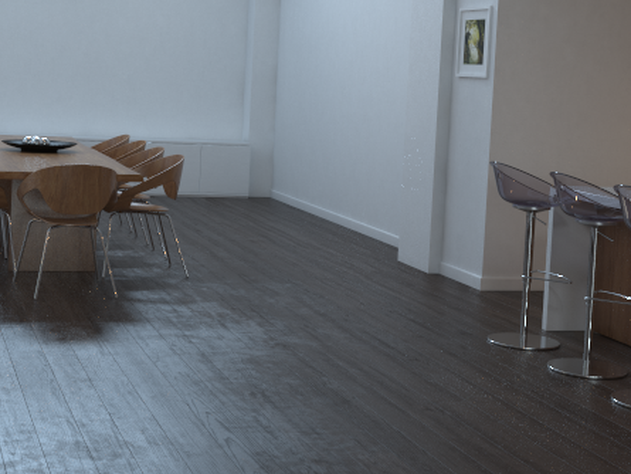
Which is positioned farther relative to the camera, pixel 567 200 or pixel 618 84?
pixel 618 84

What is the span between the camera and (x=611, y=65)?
904 centimetres

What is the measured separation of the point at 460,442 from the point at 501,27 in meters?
4.24

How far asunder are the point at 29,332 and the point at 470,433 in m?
2.57

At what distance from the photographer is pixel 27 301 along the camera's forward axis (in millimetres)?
7554

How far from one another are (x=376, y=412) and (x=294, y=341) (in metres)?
1.39

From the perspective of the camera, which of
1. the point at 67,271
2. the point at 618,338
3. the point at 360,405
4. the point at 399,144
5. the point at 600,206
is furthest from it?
the point at 399,144

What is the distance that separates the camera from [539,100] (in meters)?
8.90

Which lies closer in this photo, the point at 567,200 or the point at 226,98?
the point at 567,200

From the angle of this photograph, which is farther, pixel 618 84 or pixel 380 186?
pixel 380 186

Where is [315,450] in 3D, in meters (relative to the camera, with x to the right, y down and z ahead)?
(0.00, 0.82, 4.98)

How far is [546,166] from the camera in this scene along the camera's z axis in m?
8.99

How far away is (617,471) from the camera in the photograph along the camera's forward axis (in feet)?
16.3

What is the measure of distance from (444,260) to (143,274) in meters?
2.29

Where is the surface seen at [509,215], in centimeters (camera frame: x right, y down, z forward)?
(135, -16, 895)

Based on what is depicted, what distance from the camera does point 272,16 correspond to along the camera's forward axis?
14.3 m

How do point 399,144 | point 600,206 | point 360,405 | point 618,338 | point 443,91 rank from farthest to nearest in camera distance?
point 399,144
point 443,91
point 618,338
point 600,206
point 360,405

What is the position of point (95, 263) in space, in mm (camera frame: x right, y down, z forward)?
(-1467, 176, 8347)

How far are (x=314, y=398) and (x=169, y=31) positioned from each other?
9135 millimetres

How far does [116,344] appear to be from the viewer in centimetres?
658

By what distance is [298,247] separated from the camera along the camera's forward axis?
10.5m

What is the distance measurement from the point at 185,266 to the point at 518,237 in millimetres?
2349

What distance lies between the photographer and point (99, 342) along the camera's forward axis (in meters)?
6.58
